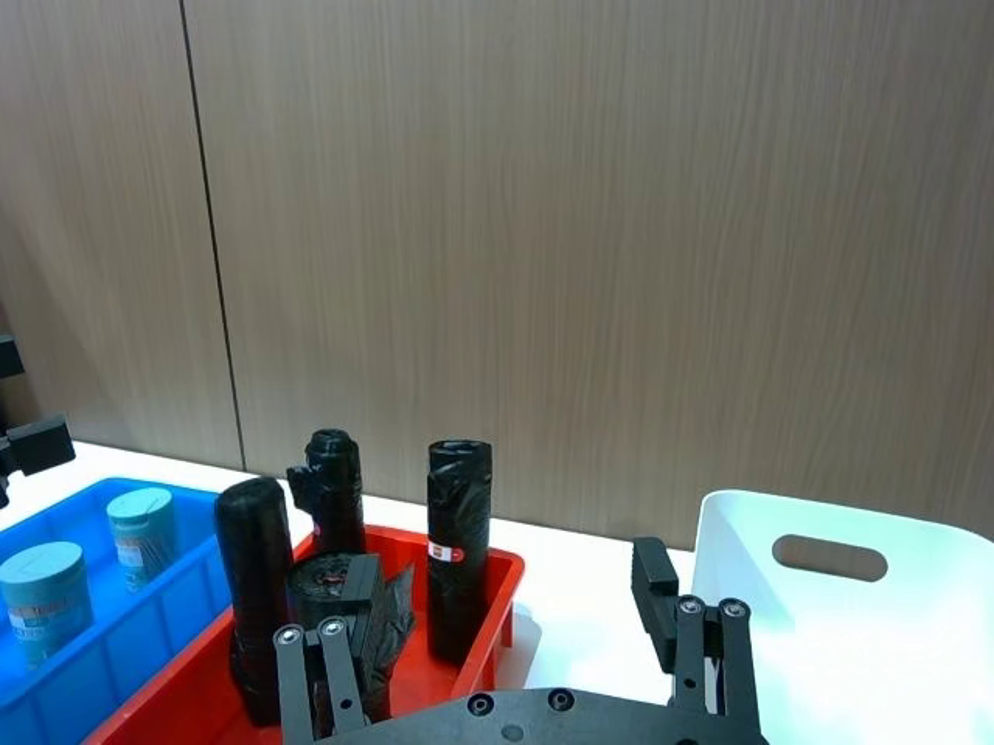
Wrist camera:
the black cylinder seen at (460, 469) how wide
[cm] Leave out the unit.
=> 4.1
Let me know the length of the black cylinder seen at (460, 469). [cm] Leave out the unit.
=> 16.4
